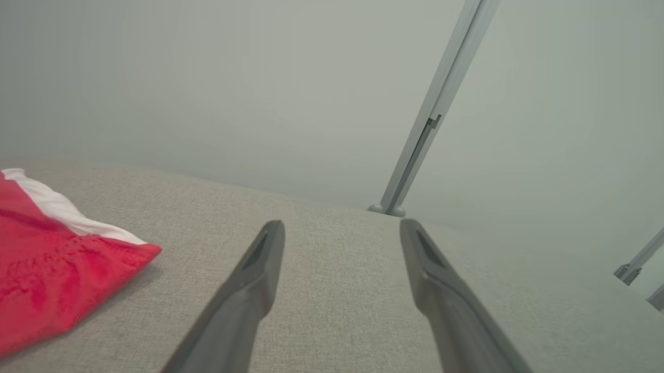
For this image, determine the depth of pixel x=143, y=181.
Estimated at 36.8 cm.
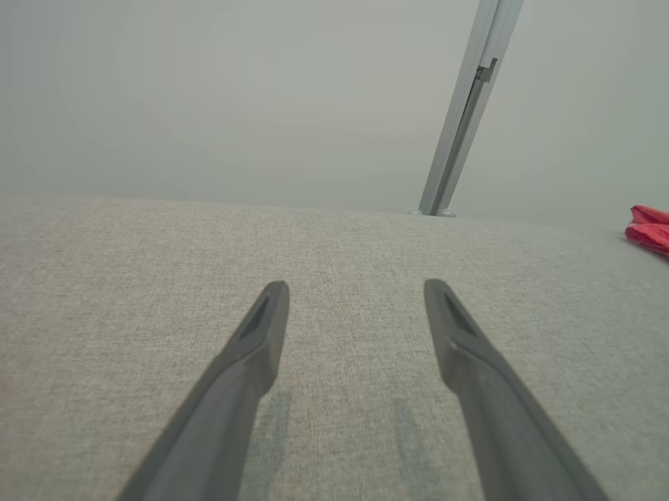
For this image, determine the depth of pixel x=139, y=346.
Estimated at 14.1 cm.
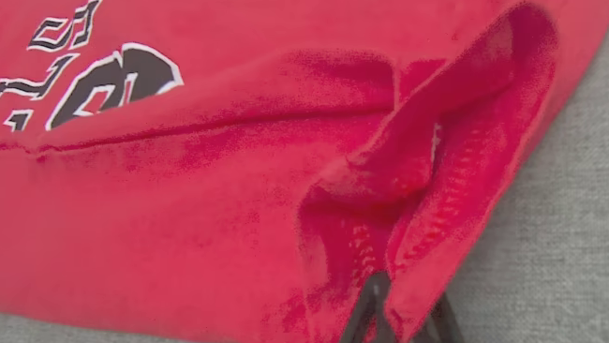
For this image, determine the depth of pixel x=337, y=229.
Estimated at 10.2 cm.
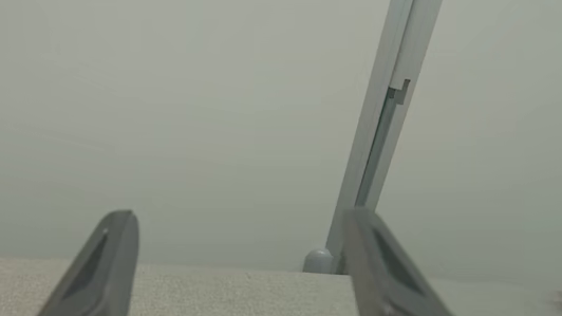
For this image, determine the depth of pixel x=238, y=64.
Estimated at 62.8 cm.
